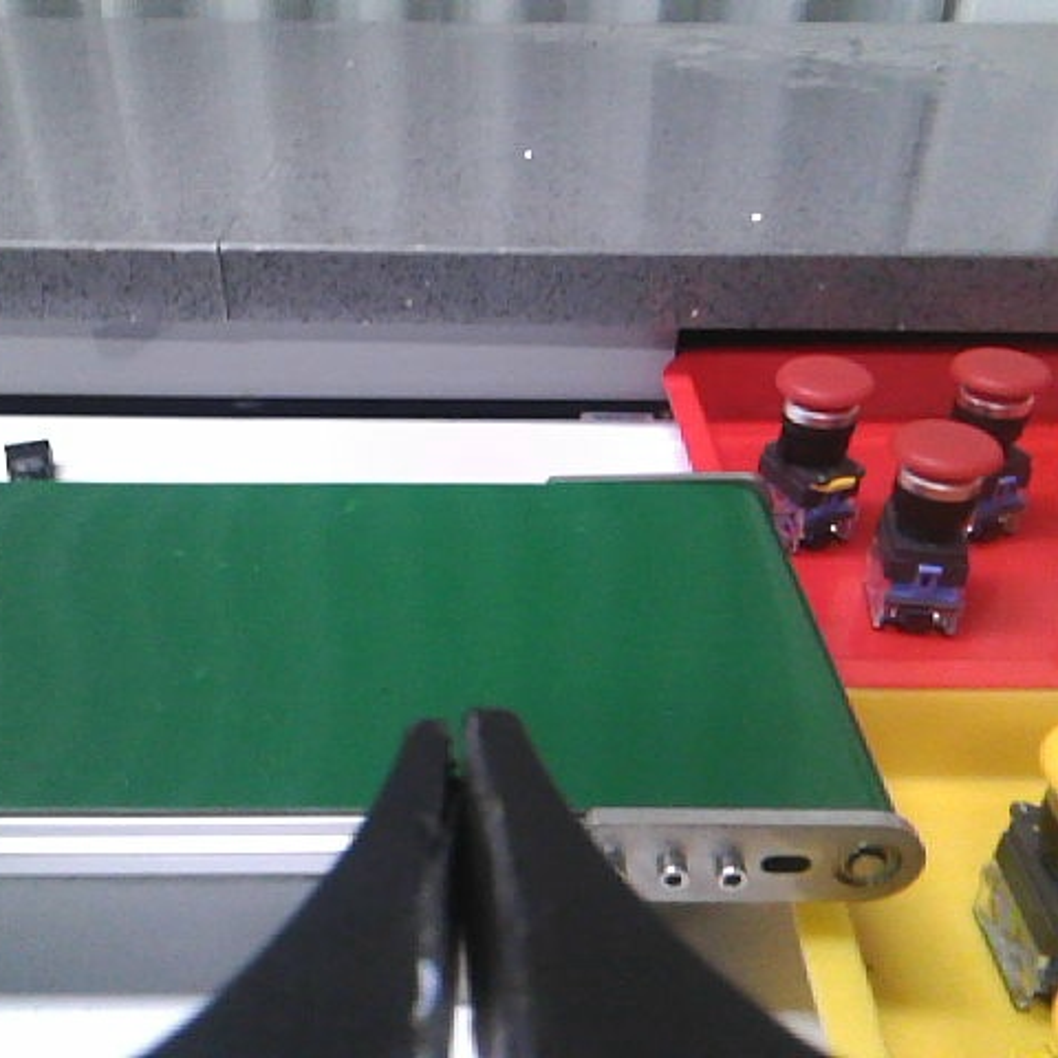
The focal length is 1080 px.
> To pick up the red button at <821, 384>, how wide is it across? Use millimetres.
Best guess: 37 millimetres.
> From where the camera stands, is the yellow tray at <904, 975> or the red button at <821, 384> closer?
I'd say the yellow tray.
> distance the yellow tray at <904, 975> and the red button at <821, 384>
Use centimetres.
My estimate is 22.0 centimetres.
